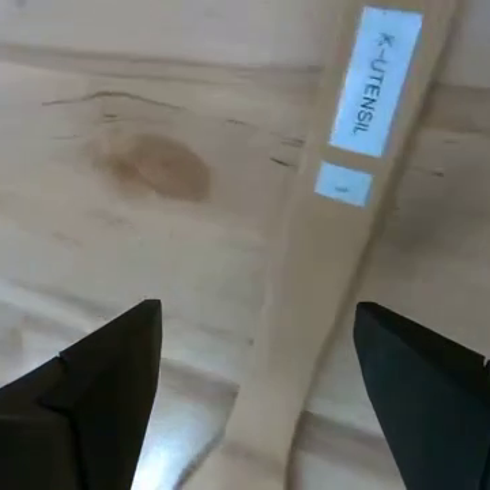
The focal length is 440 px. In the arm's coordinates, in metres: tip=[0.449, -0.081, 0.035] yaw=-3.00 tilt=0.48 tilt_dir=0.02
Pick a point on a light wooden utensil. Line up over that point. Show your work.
Light wooden utensil: pixel (394, 29)
Going straight down, the gripper lands at: (301, 292)
Gap right in the image ≈ 0.020 m
Gap up in the image ≈ 0.069 m
Image right, in the arm's axes = (cos(yaw), sin(yaw)) = (cos(-3.00), sin(-3.00)) = (-0.990, -0.141)
Image up, in the arm's axes = (-sin(yaw), cos(yaw)) = (0.141, -0.990)
Move = gap right * image right + gap up * image up = 0.020 * (-0.990, -0.141) + 0.069 * (0.141, -0.990) = (-0.010, -0.071) m
New position = tip + move = (0.449, -0.081) + (-0.010, -0.071) = (0.439, -0.152) m
Length of the move = sqrt((-0.010)^2 + (-0.071)^2) = 0.072 m
Lined up already (within 0.02 m)? 0.072 >= 0.02, so no
